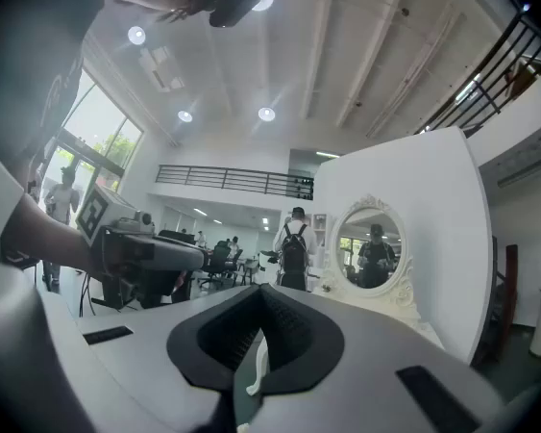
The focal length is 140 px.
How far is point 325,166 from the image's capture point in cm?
328.5

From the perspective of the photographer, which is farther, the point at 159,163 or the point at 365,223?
the point at 159,163

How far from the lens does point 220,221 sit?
233.14 inches

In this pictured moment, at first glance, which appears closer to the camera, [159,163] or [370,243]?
[370,243]

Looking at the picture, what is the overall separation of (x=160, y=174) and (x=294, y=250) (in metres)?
5.344

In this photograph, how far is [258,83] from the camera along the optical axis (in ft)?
10.947

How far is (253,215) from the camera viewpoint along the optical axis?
496.4 centimetres

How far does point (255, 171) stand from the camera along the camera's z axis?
4460 mm

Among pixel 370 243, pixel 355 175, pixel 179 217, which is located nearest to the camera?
pixel 370 243

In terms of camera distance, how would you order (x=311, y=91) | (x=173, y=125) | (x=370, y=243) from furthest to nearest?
1. (x=173, y=125)
2. (x=311, y=91)
3. (x=370, y=243)

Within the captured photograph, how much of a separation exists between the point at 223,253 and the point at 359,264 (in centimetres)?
314.3

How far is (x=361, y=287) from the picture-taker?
0.857 m

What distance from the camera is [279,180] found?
4.497 meters

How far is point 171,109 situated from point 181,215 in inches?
163.67

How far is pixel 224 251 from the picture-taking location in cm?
348.8

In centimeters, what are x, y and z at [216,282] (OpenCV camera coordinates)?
(-132.7, 164.3, 332.4)

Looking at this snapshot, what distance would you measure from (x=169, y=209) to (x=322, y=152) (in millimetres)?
6227

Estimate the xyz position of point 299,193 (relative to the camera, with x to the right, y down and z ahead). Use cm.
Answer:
(90.9, -70.8, 450.2)

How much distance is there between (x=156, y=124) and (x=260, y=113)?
377.0 centimetres

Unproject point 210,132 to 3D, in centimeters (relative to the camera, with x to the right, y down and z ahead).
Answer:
(-217.1, -307.3, 463.1)

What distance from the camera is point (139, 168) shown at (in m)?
3.675

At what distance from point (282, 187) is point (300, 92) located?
9.968 ft
